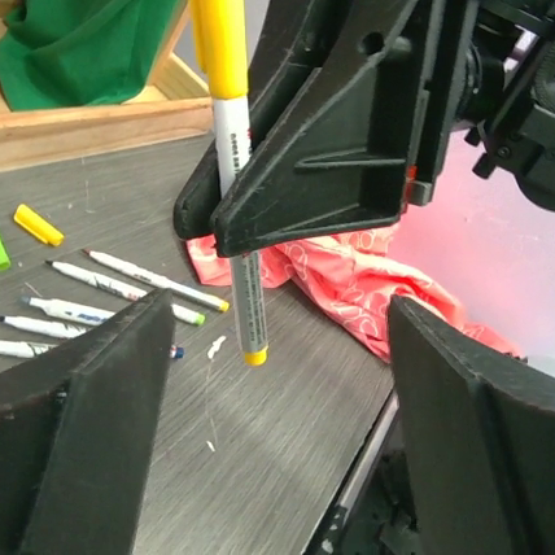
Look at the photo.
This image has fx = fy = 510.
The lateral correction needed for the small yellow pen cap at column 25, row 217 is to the left.
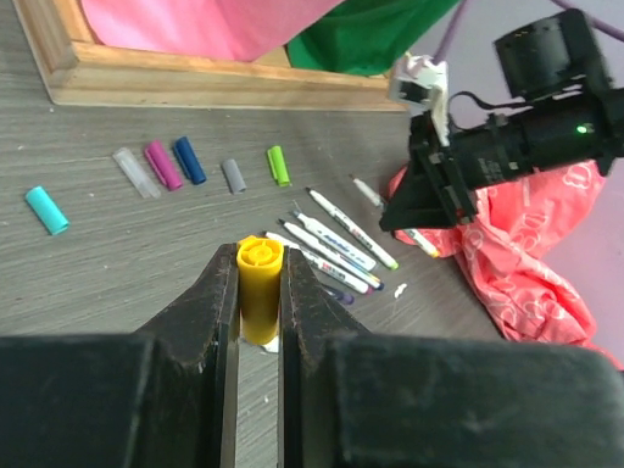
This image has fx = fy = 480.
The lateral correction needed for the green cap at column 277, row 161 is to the right.
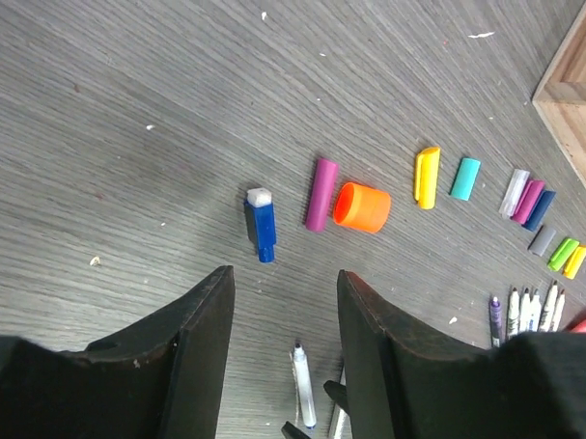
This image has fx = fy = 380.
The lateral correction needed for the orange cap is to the right.
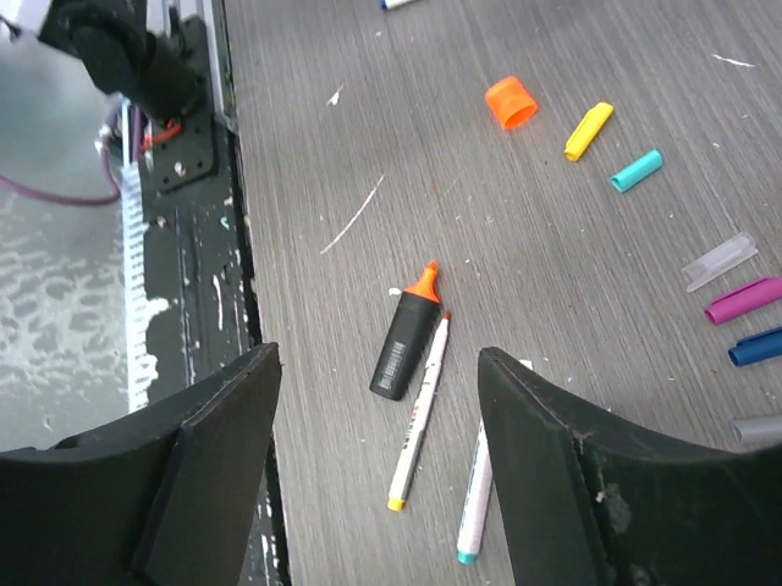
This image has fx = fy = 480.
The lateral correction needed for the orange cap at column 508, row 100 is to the right.
